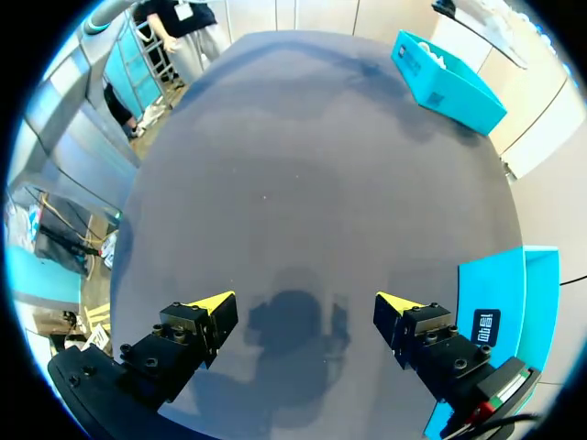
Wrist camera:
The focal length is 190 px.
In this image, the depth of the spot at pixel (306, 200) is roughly 27.8 cm.
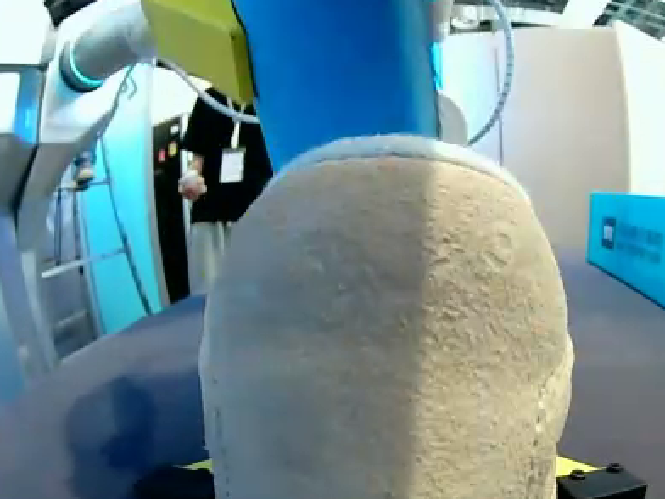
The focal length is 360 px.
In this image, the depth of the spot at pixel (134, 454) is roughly 15.3 cm.
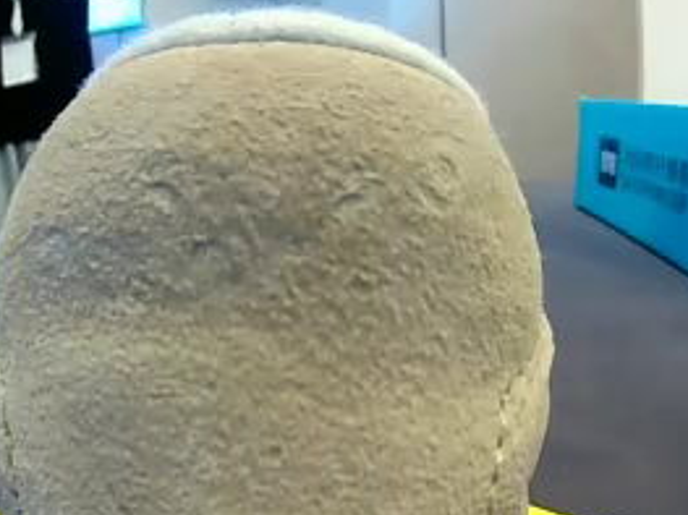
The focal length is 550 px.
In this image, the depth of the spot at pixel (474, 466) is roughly 6.1 cm.
